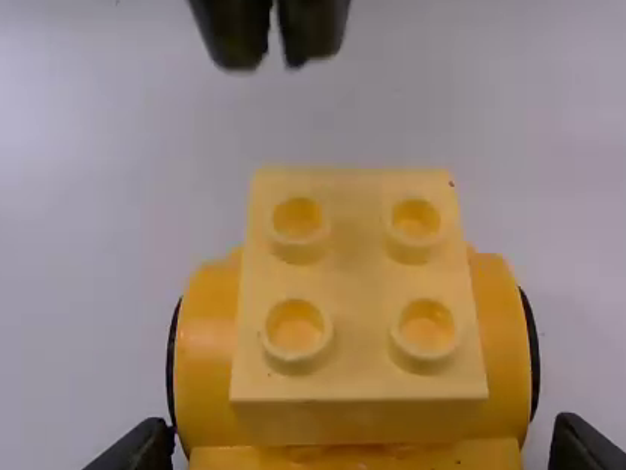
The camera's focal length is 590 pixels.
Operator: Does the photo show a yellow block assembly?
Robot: yes
